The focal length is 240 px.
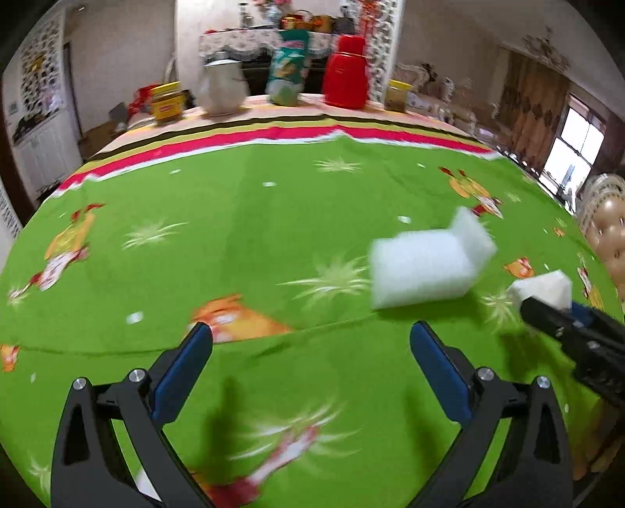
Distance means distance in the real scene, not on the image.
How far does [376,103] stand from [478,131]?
341.6 centimetres

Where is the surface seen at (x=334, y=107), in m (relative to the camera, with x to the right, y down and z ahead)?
(0.065, -0.422, 0.583)

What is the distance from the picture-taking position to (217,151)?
32.9 centimetres

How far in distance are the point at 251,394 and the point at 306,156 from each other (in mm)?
308

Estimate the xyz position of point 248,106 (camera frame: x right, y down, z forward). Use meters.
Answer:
(-0.172, -0.411, 0.547)

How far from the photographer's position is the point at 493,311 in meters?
0.171

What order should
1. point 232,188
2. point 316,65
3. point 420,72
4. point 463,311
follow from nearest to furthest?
1. point 463,311
2. point 232,188
3. point 316,65
4. point 420,72

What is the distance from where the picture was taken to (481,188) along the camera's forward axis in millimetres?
338

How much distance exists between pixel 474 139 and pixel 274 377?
2.874 ft

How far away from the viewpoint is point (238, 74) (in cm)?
43.2

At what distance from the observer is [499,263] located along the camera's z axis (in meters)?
0.214

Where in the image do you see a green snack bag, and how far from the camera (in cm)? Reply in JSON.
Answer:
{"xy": [289, 74], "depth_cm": 49.7}

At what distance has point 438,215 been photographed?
0.850 feet

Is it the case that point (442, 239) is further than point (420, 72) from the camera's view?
No

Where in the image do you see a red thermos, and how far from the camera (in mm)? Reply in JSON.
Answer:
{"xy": [346, 72], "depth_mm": 521}

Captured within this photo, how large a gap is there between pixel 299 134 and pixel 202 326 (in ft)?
1.254

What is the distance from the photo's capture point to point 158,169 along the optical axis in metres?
0.291

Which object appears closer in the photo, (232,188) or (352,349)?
(352,349)

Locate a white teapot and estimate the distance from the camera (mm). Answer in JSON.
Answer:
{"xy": [220, 91], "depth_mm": 422}

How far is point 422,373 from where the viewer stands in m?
0.136
